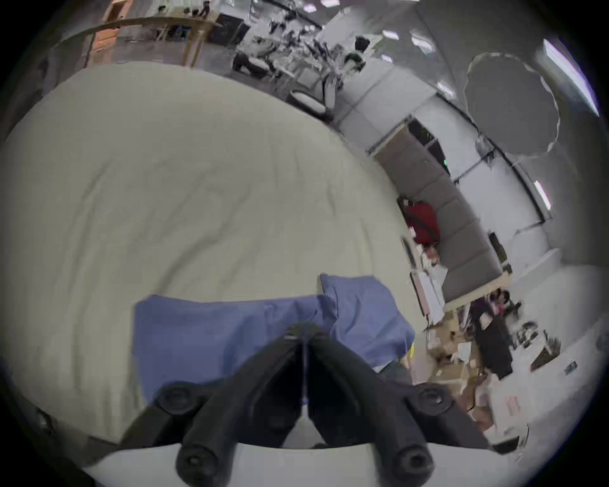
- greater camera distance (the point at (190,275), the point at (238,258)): The point at (238,258).
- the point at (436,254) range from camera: 78.3 cm.
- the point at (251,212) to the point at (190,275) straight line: 15.0 cm.
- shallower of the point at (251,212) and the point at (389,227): The point at (251,212).
